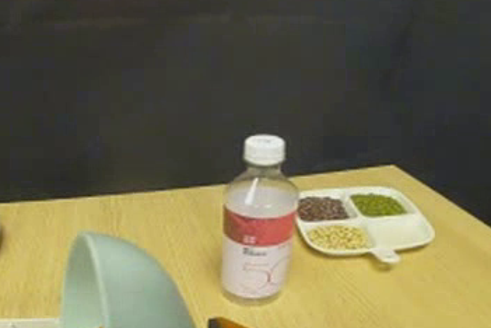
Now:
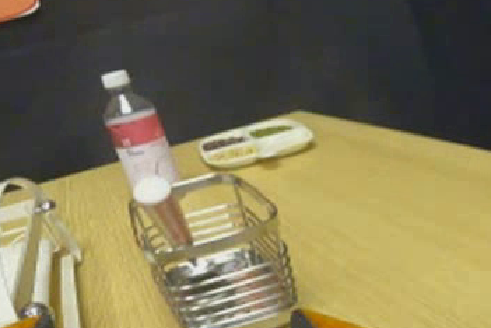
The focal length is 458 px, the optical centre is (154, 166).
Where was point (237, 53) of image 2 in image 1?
[353, 86]
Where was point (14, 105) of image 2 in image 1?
[67, 92]
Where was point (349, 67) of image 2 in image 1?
[458, 129]
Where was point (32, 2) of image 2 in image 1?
out of view
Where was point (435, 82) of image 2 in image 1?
out of view
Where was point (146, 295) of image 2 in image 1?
out of view
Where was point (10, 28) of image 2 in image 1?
out of view
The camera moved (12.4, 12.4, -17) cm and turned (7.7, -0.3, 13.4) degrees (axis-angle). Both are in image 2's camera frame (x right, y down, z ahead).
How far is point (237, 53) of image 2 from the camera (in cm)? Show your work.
In image 1: (353, 86)
Lens distortion: too large to triangulate
Estimated depth ≈ 84.2 cm
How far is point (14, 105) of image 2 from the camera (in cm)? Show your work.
In image 1: (67, 92)
Lens distortion: too large to triangulate
Estimated depth ≈ 80.8 cm
